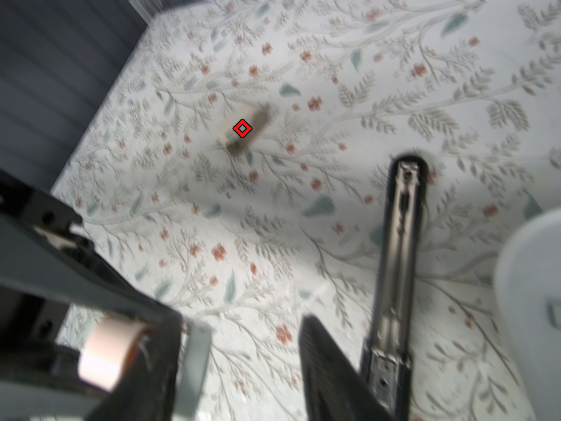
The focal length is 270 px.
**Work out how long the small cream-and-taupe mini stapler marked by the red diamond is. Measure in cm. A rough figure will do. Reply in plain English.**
Roughly 6 centimeters at its longest.

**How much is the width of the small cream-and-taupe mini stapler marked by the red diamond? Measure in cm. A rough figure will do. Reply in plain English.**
The small cream-and-taupe mini stapler marked by the red diamond: about 4 centimeters.

